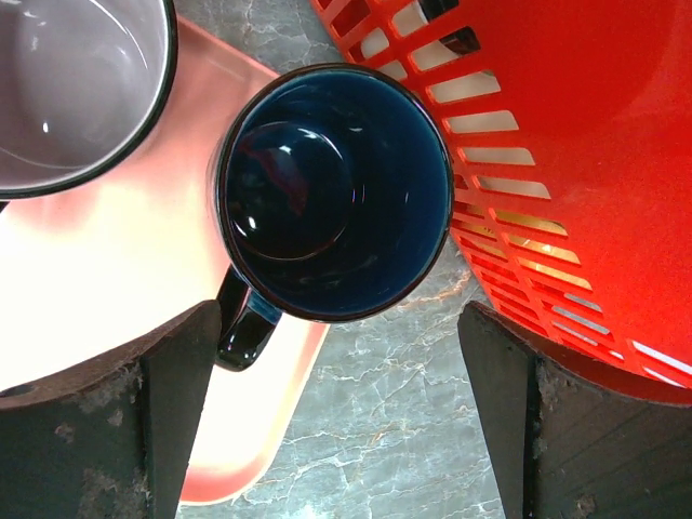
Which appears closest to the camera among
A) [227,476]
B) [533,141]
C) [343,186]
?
[533,141]

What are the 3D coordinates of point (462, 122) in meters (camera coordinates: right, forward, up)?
(0.048, 0.170, 0.056)

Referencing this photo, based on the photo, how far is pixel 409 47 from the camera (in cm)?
16.2

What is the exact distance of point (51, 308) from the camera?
0.191 m

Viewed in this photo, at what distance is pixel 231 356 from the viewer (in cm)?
14.4

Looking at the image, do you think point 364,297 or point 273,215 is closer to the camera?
point 364,297

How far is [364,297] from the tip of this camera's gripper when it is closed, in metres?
0.012

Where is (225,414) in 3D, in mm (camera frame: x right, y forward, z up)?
(-65, 232, -84)

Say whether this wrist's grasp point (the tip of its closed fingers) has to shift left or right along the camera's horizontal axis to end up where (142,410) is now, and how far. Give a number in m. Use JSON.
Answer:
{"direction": "left", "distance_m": 0.042}

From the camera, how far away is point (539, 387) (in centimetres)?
8.9

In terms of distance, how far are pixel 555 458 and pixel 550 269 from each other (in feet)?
0.420

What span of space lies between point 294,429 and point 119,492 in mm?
180

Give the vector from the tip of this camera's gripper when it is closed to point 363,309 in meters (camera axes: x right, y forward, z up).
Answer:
(0.009, 0.001, 0.000)

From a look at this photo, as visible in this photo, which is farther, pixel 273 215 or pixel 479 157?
pixel 273 215

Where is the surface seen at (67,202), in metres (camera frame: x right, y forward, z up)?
(-0.123, 0.186, 0.026)

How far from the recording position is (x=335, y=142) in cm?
18.6

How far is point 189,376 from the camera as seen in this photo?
0.120m

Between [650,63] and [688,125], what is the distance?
1.7cm

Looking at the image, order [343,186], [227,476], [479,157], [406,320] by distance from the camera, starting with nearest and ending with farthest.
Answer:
[479,157], [343,186], [227,476], [406,320]

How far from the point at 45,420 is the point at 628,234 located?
0.155 metres

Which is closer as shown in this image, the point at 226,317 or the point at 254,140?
the point at 226,317

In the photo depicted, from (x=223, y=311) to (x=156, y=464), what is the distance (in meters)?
0.058

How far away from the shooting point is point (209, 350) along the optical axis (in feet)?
0.452

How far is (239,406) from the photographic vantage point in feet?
0.768

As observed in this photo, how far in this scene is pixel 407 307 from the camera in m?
0.270

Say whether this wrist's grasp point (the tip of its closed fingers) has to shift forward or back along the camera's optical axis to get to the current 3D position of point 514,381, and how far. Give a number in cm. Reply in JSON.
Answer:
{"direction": "back", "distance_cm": 4.7}

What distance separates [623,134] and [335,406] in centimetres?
21.1
